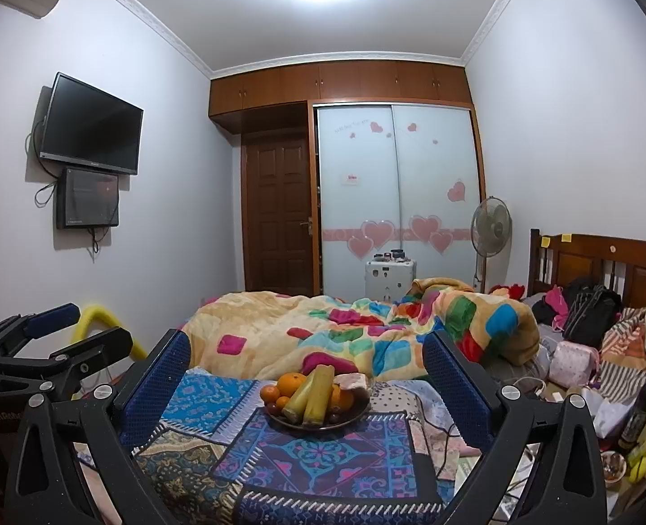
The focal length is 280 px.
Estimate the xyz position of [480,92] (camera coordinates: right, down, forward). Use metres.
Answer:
(1.424, -1.475, 1.823)

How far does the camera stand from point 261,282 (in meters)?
3.123

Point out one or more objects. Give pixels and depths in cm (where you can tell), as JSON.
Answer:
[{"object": "dark fruit bowl", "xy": [354, 413], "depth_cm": 42.9}, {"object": "colourful patchwork blanket", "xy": [358, 332], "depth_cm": 95.9}, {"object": "dark wine bottle", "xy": [641, 404]}]

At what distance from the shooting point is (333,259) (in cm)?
239.7

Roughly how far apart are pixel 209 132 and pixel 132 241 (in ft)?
4.889

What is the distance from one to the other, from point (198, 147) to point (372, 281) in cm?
190.1

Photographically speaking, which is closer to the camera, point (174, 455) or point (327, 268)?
point (174, 455)

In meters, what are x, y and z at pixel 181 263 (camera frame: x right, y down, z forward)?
(-1.121, 0.011, 2.011)

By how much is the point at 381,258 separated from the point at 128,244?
5.727 feet

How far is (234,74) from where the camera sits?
7.253 feet

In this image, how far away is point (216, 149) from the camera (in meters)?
2.558

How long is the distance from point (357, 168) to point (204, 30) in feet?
5.855

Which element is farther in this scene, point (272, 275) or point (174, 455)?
point (272, 275)

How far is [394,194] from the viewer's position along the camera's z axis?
226.1cm

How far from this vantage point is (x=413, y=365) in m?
0.724

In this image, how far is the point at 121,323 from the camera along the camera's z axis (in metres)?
1.292

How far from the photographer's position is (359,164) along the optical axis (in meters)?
2.273

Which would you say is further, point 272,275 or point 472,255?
point 272,275
